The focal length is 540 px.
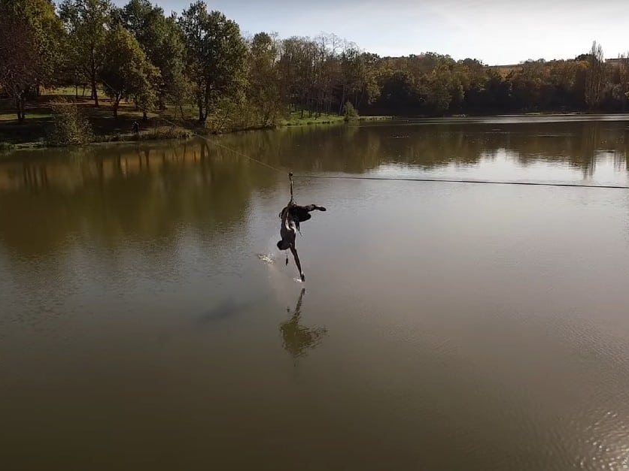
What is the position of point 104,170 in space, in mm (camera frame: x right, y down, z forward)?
(-10584, -3306, 26978)

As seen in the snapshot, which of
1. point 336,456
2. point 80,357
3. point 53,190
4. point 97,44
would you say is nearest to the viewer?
point 336,456

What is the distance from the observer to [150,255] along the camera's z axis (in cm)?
1215

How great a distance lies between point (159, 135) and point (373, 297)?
3844 centimetres

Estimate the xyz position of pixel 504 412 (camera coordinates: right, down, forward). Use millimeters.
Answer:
(2142, 1999, 6222)

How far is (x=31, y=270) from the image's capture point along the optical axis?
36.8 ft

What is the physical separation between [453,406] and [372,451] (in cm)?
128

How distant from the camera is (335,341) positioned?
795 cm

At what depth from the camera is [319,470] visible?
17.3ft

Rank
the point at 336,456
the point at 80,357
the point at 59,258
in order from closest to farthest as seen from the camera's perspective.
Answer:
the point at 336,456 → the point at 80,357 → the point at 59,258

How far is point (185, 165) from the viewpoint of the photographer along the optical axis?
28.7 m

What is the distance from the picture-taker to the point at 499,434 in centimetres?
584

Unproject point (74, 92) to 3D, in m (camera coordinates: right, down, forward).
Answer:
(-28.60, -17.10, 63.42)

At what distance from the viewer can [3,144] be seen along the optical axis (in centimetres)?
3537

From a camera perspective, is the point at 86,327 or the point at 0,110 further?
the point at 0,110

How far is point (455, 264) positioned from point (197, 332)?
5.69m

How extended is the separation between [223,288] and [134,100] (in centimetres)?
3969

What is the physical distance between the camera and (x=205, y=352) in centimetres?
759

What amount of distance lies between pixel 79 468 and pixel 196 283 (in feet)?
17.0

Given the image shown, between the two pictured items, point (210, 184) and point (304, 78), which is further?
point (304, 78)

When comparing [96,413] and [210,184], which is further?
[210,184]

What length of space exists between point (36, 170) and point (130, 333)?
21993mm

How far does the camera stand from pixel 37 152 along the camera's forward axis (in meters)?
34.7
